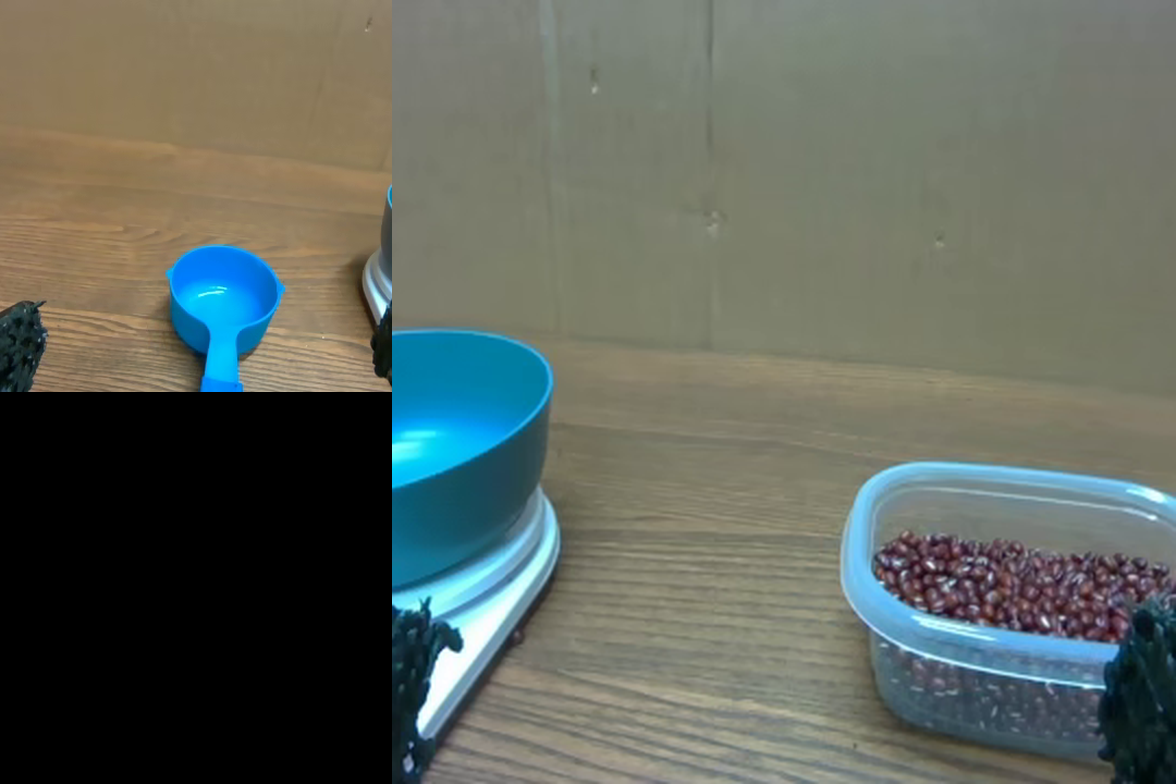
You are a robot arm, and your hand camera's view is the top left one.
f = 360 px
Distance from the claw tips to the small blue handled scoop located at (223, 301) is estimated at 229 millimetres.
